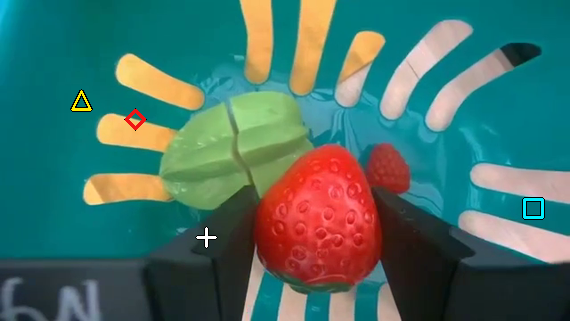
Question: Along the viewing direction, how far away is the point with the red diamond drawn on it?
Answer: The point with the red diamond drawn on it sits about 13.6 cm away.

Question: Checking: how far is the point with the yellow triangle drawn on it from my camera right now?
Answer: Looks like 10.8 cm.

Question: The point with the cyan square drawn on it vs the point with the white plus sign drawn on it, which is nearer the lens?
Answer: The point with the white plus sign drawn on it sits closer.

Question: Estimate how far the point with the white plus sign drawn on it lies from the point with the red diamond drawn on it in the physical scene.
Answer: They're about 9.2 cm apart.

